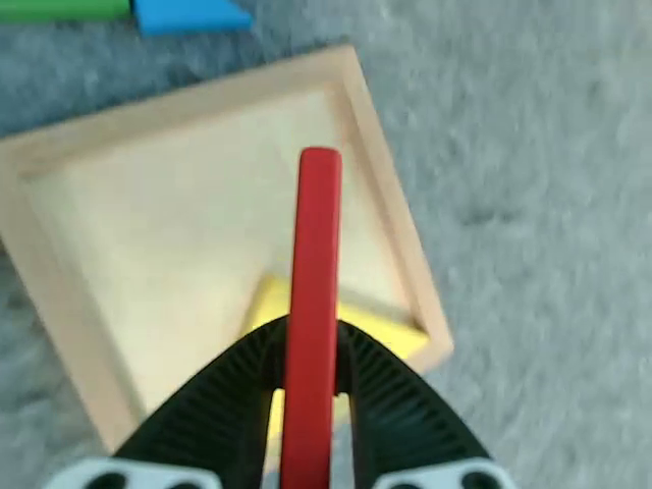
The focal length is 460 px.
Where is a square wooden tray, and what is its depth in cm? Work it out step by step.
Pixel: (148, 211)
Edge pixels: (35, 304), (405, 200)
Apparent size = sqrt((405 - 35)^2 + (304 - 200)^2) = 384 px
True size ≈ 12.1 cm
Distance from the camera = focal length * true size / apparent size = 460 * 12.1 / 384 = 14.5 cm
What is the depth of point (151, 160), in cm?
14.1
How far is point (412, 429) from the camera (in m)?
0.085
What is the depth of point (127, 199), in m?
0.138
